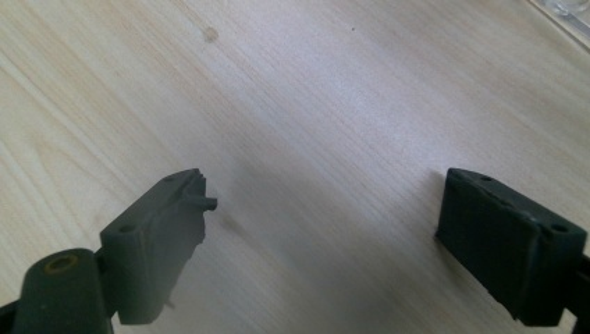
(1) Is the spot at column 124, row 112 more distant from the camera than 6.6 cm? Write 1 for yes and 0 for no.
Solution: 1
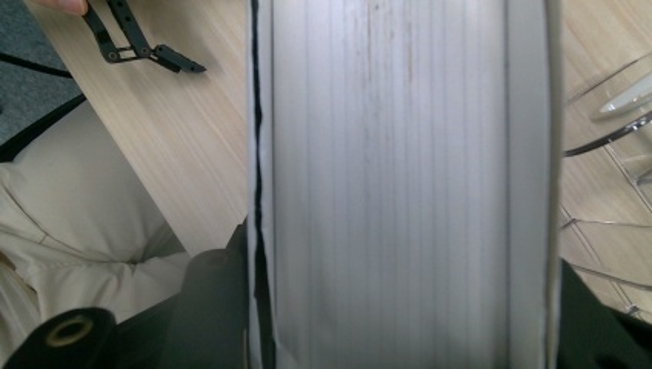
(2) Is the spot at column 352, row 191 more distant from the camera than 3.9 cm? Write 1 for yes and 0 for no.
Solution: 1
